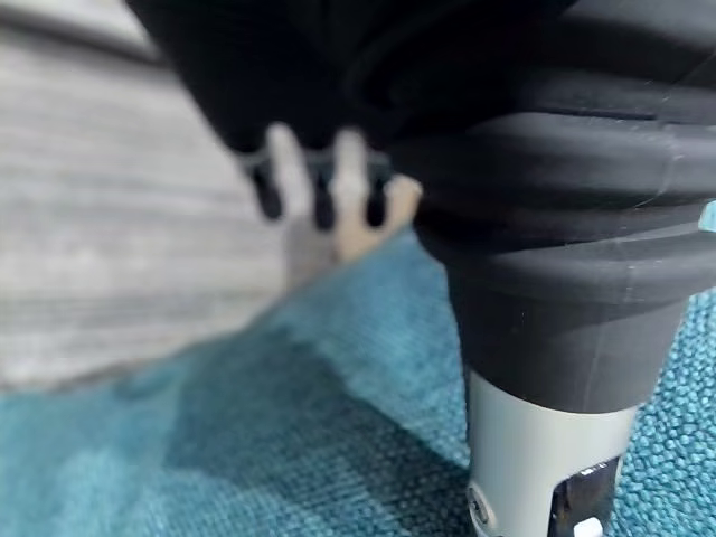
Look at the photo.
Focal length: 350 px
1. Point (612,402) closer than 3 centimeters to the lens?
no
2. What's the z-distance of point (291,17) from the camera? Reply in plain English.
Point (291,17) sits 6.7 centimeters from the camera.
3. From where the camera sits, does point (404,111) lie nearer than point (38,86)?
yes
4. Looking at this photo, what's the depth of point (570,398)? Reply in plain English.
The camera sees point (570,398) at a depth of 6.4 centimeters.
